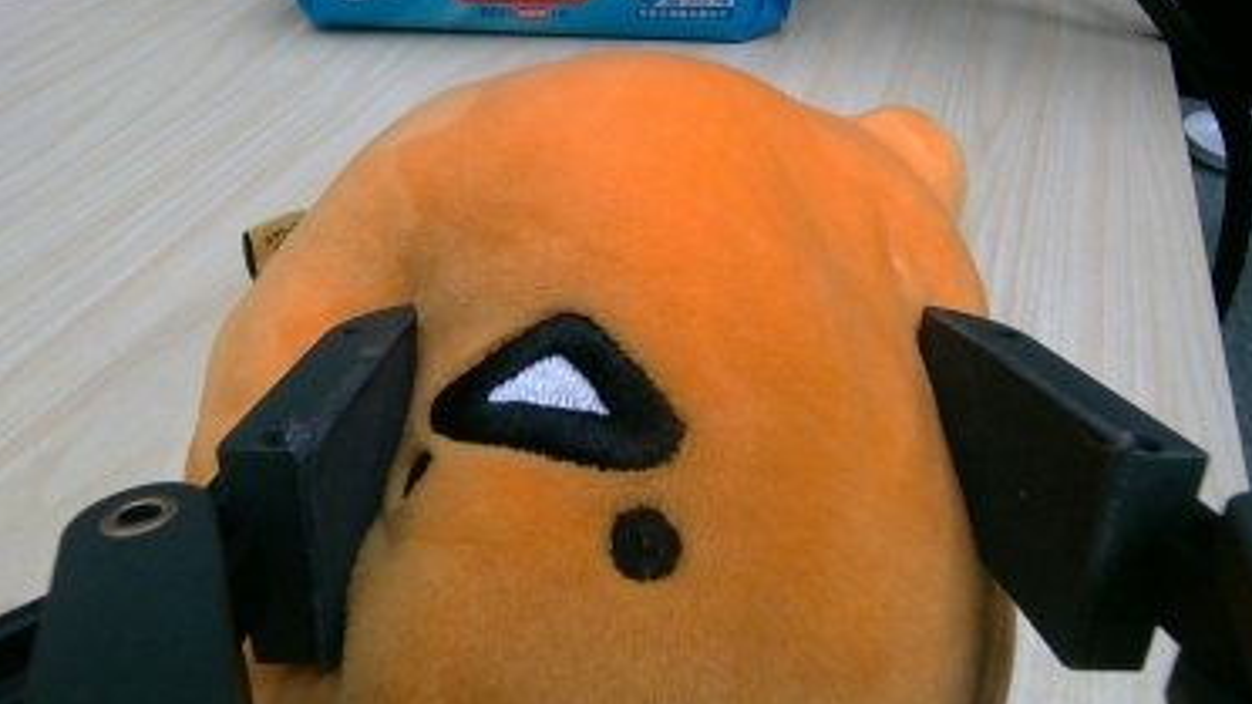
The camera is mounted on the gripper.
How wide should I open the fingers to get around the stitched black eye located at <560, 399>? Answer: Roughly 14 mm.
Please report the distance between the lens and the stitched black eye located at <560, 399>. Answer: Its depth is about 74 mm.
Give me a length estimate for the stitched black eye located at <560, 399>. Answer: 22 mm or so.
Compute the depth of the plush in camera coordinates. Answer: It's 68 mm away.
